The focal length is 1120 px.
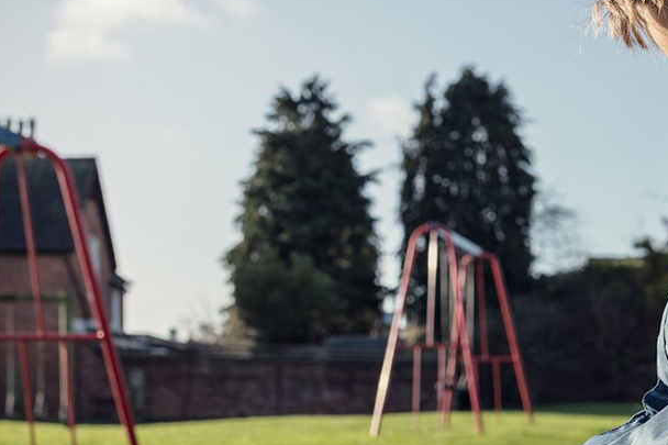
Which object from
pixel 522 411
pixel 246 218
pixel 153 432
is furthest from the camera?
pixel 246 218

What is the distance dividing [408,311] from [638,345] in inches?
521

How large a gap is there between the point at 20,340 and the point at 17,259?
28351 mm

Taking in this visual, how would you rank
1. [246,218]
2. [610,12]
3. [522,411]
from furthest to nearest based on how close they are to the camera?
[246,218] > [522,411] > [610,12]

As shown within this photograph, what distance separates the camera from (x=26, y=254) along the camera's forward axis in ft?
117

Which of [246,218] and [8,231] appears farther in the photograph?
[246,218]

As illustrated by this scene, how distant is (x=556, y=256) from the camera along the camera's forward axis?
41476 millimetres

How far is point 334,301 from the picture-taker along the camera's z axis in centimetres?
3665

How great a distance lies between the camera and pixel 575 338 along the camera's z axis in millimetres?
32834

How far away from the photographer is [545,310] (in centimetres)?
3326

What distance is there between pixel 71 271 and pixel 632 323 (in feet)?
56.5

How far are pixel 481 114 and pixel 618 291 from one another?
45.9 feet

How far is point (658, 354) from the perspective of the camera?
1.43 meters

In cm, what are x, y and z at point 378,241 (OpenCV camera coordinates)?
(179, 75, 4489)

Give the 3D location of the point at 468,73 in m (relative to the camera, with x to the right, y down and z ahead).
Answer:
(5.44, -6.04, 45.11)

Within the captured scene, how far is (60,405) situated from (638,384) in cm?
1666

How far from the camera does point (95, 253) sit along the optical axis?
120 ft

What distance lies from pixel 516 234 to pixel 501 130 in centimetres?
439

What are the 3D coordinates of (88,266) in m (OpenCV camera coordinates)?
(-1.90, 0.34, 8.98)

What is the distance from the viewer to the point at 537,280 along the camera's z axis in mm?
38555

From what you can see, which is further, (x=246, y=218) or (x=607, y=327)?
(x=246, y=218)

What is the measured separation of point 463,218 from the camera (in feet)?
142
